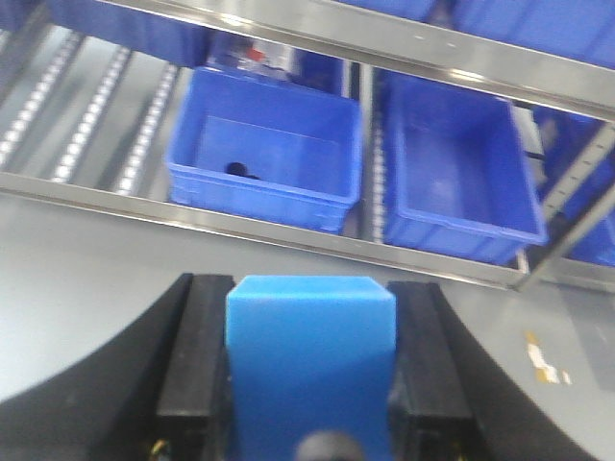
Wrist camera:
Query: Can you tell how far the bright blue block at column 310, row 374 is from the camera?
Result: 3.9in from the camera.
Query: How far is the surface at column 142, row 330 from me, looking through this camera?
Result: Roughly 3.5in from the viewpoint.
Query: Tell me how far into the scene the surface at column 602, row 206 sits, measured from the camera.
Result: Its depth is about 39.3in.
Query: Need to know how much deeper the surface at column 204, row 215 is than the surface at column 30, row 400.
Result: Just about 43.2in.
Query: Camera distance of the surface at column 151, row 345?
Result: Close to 3.3in.
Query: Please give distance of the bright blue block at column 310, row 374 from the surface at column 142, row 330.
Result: Looks like 1.4in.
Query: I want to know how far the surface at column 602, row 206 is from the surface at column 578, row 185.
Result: Best guess: 3.4in.
